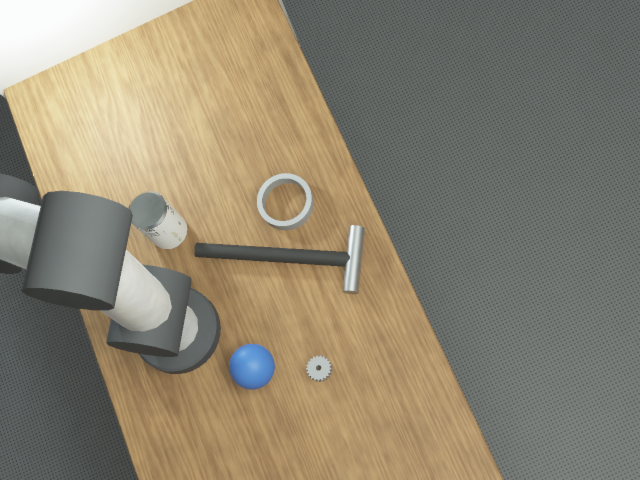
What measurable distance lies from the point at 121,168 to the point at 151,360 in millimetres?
363

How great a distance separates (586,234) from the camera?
2355 millimetres

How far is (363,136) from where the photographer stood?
99.07 inches

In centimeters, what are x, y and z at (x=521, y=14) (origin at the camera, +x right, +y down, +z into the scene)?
(49.8, -55.7, 253.9)

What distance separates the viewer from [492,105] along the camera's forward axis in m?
2.484

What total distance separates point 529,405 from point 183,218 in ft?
3.113

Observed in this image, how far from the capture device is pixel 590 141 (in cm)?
241.7

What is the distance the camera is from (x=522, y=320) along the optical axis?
2323 mm

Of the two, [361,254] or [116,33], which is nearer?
[361,254]

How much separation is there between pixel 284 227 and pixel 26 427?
107.5 cm

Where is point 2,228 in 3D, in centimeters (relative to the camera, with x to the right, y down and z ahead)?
(-40.8, -1.5, 132.0)

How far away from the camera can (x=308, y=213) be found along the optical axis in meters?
1.721

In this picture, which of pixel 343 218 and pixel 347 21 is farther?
pixel 347 21

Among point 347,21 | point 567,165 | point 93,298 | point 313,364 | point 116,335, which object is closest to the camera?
point 93,298

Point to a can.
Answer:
[158, 220]

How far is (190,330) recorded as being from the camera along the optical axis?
1642 mm

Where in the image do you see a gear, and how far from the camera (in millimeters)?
[316, 365], 1644 millimeters

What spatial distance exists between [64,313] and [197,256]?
900 mm

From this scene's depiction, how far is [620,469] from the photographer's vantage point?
86.53 inches
